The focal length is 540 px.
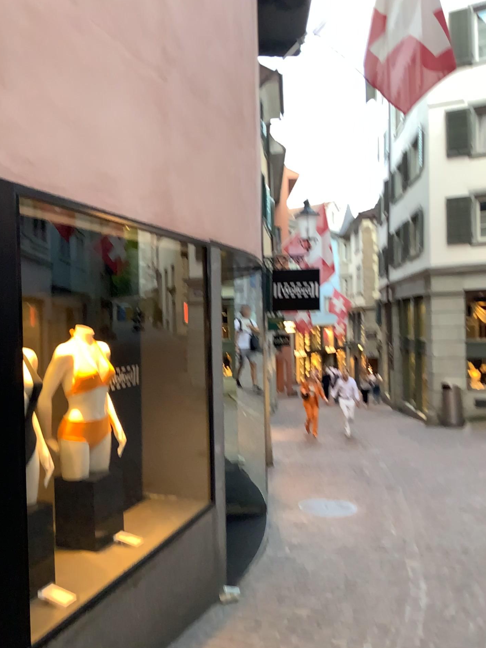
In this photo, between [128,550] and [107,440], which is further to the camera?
[107,440]

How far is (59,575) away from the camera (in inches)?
102

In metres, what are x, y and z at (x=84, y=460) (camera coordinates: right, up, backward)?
(-0.91, -0.78, -3.14)

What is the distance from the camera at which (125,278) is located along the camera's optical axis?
3.86 meters

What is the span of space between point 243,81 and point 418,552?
422 cm

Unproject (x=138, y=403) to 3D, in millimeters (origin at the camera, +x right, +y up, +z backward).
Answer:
(-758, -581, -3962)

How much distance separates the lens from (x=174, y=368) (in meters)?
3.82

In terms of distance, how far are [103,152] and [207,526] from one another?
250 centimetres

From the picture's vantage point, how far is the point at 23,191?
6.95ft

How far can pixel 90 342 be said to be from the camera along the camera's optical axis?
3128mm

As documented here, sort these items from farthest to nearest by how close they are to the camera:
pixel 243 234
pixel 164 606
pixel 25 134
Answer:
pixel 243 234
pixel 164 606
pixel 25 134

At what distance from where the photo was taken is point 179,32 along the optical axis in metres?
3.46

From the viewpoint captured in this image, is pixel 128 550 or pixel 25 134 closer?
pixel 25 134

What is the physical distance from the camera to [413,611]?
352 centimetres

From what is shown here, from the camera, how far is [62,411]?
344 cm

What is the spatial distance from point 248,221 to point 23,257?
2.54 m

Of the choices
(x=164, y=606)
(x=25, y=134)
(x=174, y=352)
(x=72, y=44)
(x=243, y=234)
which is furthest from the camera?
(x=243, y=234)

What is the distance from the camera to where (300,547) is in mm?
4704

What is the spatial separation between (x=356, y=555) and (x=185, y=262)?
2809 mm

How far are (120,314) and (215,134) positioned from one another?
1.48 m

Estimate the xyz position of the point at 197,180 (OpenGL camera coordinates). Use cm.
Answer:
(-31, 97, -367)

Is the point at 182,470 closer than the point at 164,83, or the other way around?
the point at 164,83

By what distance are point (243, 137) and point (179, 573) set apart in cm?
330
